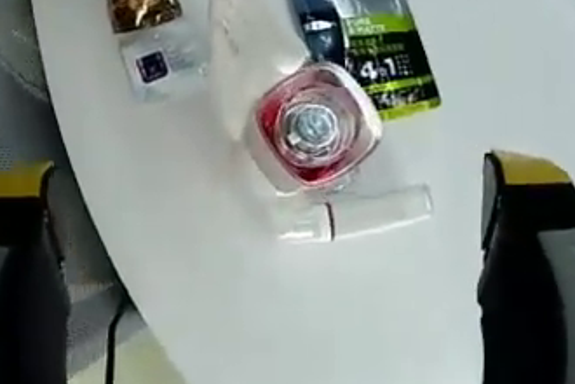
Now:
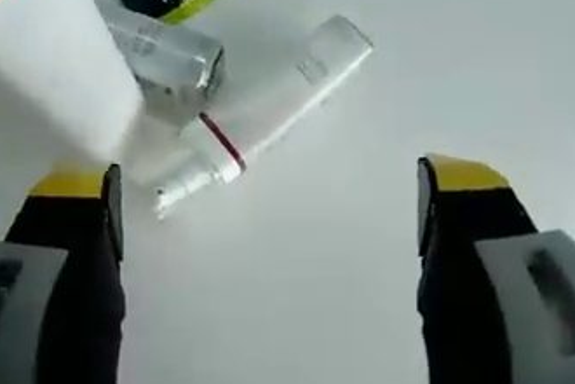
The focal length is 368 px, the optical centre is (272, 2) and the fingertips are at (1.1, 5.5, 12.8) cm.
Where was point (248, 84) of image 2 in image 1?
[360, 198]
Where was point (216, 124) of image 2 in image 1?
[332, 212]
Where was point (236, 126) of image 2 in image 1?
[342, 217]
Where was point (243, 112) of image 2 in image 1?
[350, 211]
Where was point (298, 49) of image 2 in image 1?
[397, 198]
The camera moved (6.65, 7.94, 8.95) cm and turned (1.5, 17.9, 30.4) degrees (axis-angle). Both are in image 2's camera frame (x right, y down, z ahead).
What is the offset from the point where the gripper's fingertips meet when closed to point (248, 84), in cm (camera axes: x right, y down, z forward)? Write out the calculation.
Same point in image 1: (360, 198)
Lens distortion: too large to triangulate
Depth by eye ≈ 15.2 cm
Right of the camera = (x − centre x) × depth / focal length = (248 − 272) × 15.2 / 368 = -1.0 cm
Down from the camera = (y − centre y) × depth / focal length = (84 − 2) × 15.2 / 368 = 3.4 cm
Offset = (right, down, depth) − fingertips = (-1.0, 3.4, 15.2) − (1.1, 5.5, 12.8) = (-2.1, -2.1, 2.4) cm
Between the fingers? no
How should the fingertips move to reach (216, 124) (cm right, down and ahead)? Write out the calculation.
Same point in image 1: (332, 212)
Lens distortion: too large to triangulate
Depth by eye ≈ 13.7 cm
Right of the camera ≈ -2.2 cm
Down from the camera ≈ 4.8 cm
Offset = (right, down, depth) − fingertips = (-2.2, 4.8, 13.7) − (1.1, 5.5, 12.8) = (-3.3, -0.7, 0.9) cm
Between the fingers? maybe
